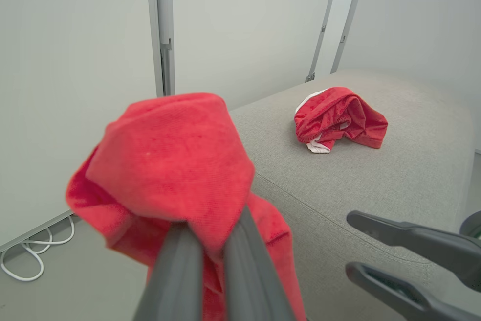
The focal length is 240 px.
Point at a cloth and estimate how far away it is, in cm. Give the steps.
Position in the image: (335, 116)
Edge pixels: (295, 123), (382, 115)
Apparent size = √((382 - 295)² + (123 - 115)²) = 87 px
Real size ≈ 17.0 cm
Depth = focal length · real size / apparent size = 240 · 17.0 / 87 = 46.9 cm
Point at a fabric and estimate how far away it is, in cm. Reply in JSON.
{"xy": [400, 181], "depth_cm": 41.7}
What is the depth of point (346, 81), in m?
0.882
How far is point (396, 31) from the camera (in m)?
1.097
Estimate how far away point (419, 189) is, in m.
0.404
